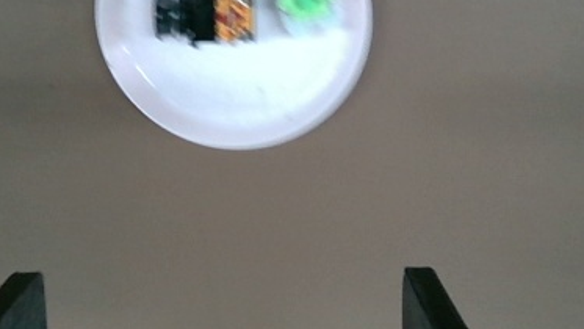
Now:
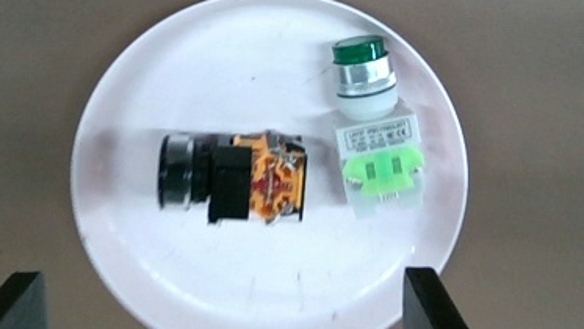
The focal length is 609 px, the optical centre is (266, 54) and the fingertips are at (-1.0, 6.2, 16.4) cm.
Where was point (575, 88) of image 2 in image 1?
out of view
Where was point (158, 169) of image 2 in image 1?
[156, 14]
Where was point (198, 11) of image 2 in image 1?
out of view
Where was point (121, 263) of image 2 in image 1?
[137, 82]
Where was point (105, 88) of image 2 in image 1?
out of view
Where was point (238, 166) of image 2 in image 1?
[208, 5]
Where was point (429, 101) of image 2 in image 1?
out of view
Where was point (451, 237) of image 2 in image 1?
[361, 53]
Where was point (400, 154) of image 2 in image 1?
out of view
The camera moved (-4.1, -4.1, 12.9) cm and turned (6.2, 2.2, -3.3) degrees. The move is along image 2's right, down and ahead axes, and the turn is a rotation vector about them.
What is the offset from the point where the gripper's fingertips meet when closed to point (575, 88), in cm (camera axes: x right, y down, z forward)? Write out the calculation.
Same point in image 1: out of view, so can't triangulate
Depth by eye ~ 29.5 cm
Right of the camera = (x - centre x) * depth / focal length = (575 - 266) * 29.5 / 609 = 15.0 cm
Down from the camera = (y - centre y) * depth / focal length = (88 - 54) * 29.5 / 609 = 1.6 cm
Offset = (right, down, depth) - fingertips = (15.0, 1.6, 29.5) - (-1.0, 6.2, 16.4) = (16.0, -4.6, 13.1) cm
Between the fingers? no
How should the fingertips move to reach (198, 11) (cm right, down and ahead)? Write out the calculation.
Same point in image 1: out of view, so can't triangulate
Depth by eye ~ 27.2 cm
Right of the camera = (x - centre x) * depth / focal length = (198 - 266) * 27.2 / 609 = -3.0 cm
Down from the camera = (y - centre y) * depth / focal length = (11 - 54) * 27.2 / 609 = -1.9 cm
Offset = (right, down, depth) - fingertips = (-3.0, -1.9, 27.2) - (-1.0, 6.2, 16.4) = (-2.0, -8.1, 10.8) cm
Between the fingers? no
